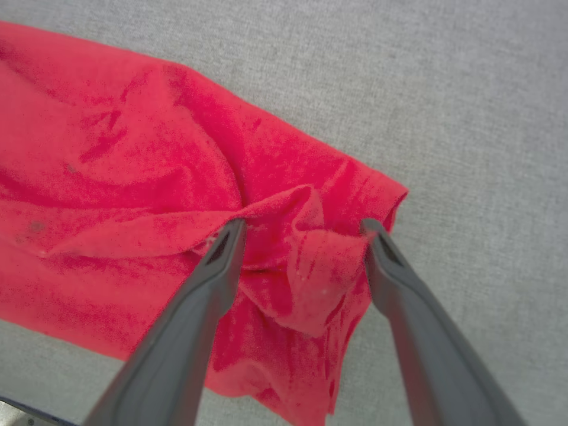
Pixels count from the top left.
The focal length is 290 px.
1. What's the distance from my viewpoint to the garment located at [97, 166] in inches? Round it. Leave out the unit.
5
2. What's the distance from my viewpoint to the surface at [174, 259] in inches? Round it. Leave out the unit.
5
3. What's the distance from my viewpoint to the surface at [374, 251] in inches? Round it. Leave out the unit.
3
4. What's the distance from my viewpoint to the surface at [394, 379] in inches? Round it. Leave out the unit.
5
